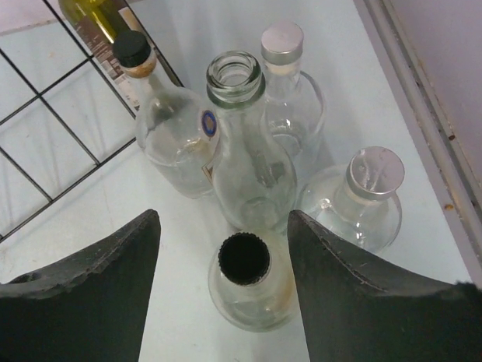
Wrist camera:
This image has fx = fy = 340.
- lateral correction for the black cap @ 132,50: Left
- claw tip to the small bottle @ 251,275 distance: 2.0 inches
- approach-axis distance from the fingertips to the black cap @ 132,50: 5.9 inches
- lateral correction for the silver cap @ 283,34: Right
- TCP approach offset of the silver cap @ 283,34: 6.6 inches
